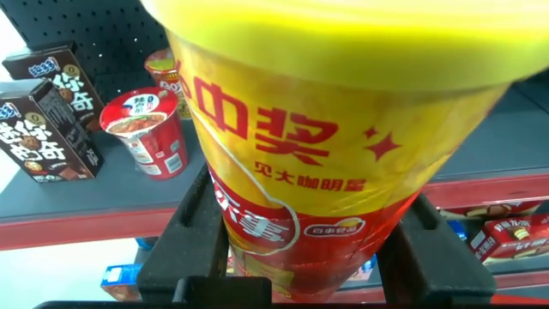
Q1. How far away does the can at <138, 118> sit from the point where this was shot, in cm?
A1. ~34.6 cm

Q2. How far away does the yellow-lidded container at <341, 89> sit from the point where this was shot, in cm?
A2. ~4.0 cm

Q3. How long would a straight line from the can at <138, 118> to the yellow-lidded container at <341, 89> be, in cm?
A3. ~35.3 cm

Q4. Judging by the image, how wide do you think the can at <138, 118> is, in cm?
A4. ~7.7 cm

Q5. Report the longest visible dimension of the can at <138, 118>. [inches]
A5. ~4.8 in

